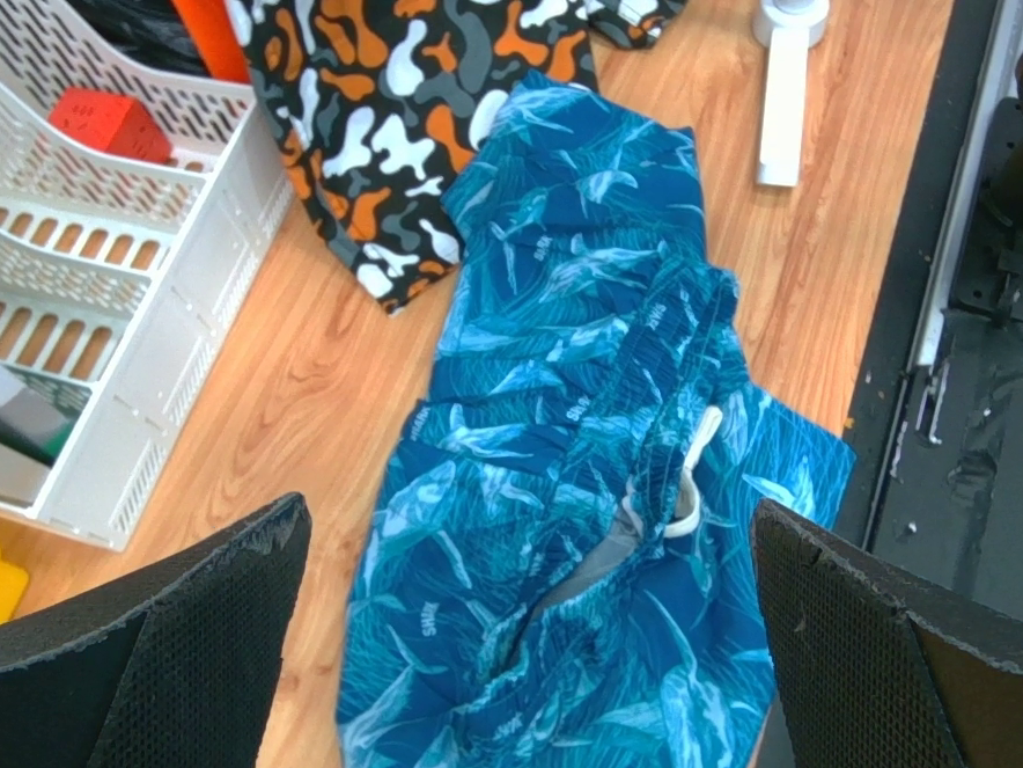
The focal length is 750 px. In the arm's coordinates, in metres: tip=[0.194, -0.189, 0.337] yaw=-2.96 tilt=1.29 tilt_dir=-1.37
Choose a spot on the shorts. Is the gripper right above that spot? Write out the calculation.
Shorts: at (597, 523)
Spot straight below the gripper: (576, 666)
Offset right in the picture ≈ 0.013 m
Offset up in the picture ≈ 0.086 m
Picture right, in the arm's axes = (cos(yaw), sin(yaw)) = (cos(-2.96), sin(-2.96)) = (-0.984, -0.181)
Picture up, in the arm's axes = (-sin(yaw), cos(yaw)) = (0.181, -0.984)
Move = offset right × picture right + offset up × picture up = 0.013 × (-0.984, -0.181) + 0.086 × (0.181, -0.984) = (0.003, -0.087) m
Goal = tip + move = (0.194, -0.189) + (0.003, -0.087) = (0.197, -0.276) m
Distance to move = √(0.003² + (-0.087)²) = 0.087 m
Lined up (within 0.02 m)? 0.087 ≥ 0.02, so no
